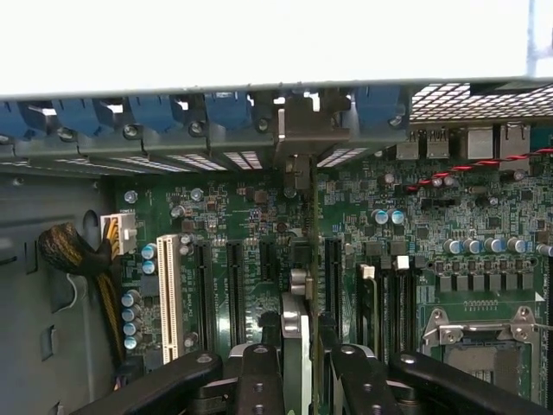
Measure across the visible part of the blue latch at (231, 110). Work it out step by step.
Physical size ≈ 1.2 cm
Edge pixels: (206, 112), (251, 109)
Size in the image = √((251 - 206)² + (112 - 109)²) = 45 px
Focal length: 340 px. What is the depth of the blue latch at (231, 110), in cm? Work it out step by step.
Depth = focal length × physical size / size in the image = 340 × 1.2 / 45 = 9.1 cm
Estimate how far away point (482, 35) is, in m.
0.062
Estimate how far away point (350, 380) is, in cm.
8.6
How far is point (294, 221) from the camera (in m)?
0.214
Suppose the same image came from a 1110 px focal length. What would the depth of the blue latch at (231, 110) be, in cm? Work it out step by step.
Depth = focal length × physical size / size in the image = 1110 × 1.2 / 45 = 29.6 cm
